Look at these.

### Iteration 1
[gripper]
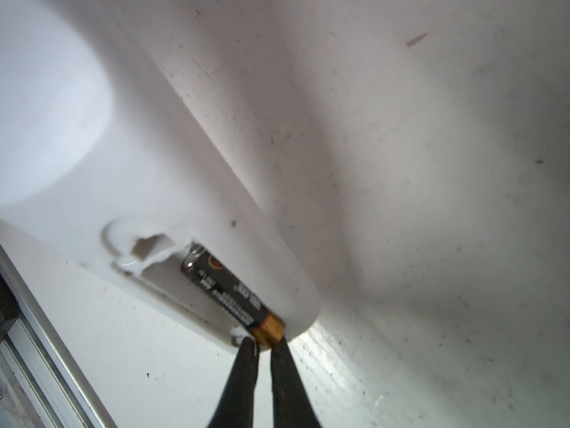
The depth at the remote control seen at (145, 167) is 4.8 cm.
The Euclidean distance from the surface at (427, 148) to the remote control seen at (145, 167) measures 11.2 cm.
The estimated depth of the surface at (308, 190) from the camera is 12.2 cm.
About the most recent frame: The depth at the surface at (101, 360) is 16.3 cm.

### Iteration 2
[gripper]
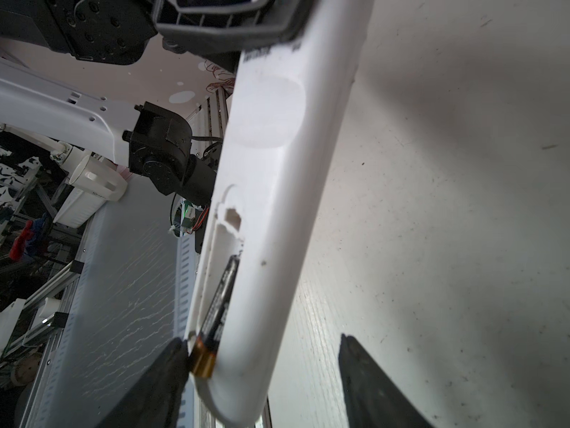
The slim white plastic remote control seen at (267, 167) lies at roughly 7.4 cm from the camera.
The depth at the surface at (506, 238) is 18.8 cm.
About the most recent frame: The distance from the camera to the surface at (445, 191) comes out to 22.2 cm.
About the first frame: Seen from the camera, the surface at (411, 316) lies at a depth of 11.9 cm.
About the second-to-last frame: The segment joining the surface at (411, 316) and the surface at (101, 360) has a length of 20.4 cm.
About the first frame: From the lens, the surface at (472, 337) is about 11.5 cm away.
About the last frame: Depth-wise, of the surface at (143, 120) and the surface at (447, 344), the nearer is the surface at (447, 344).
